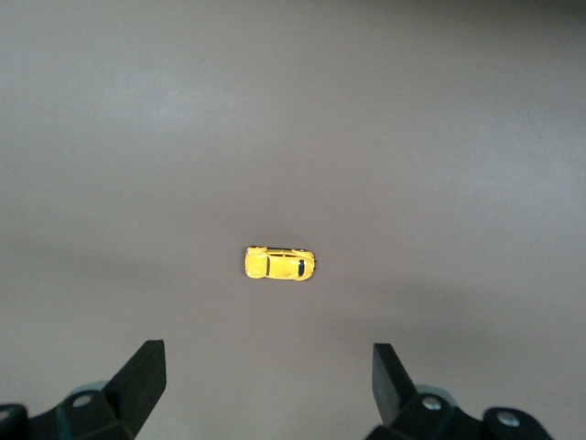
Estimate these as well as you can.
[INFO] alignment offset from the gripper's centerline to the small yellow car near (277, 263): 1 centimeter left / 4 centimeters down
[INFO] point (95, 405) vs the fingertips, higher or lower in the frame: lower
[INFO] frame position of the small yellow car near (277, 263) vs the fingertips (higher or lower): higher
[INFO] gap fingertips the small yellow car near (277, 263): 36 centimeters
